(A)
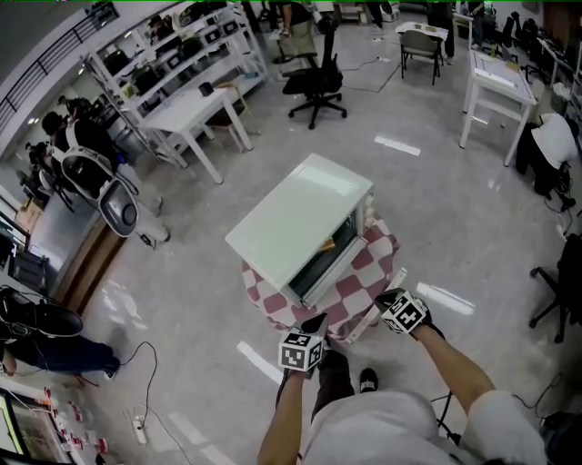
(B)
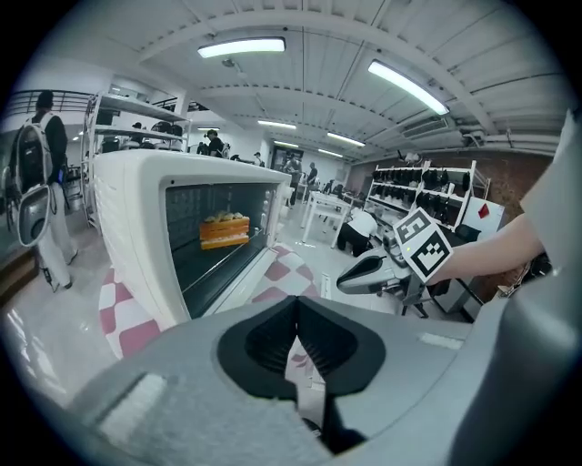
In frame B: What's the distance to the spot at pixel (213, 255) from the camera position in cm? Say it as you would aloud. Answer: twenty-nine centimetres
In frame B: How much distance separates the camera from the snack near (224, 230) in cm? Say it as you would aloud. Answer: twenty-eight centimetres
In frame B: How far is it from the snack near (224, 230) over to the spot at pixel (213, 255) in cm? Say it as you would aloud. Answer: seven centimetres
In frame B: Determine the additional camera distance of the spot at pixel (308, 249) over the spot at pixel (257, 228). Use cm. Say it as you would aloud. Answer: one hundred seventy-one centimetres
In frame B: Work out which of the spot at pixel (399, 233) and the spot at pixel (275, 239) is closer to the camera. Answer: the spot at pixel (399, 233)
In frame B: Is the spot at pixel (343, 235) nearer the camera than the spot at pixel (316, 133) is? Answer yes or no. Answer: yes
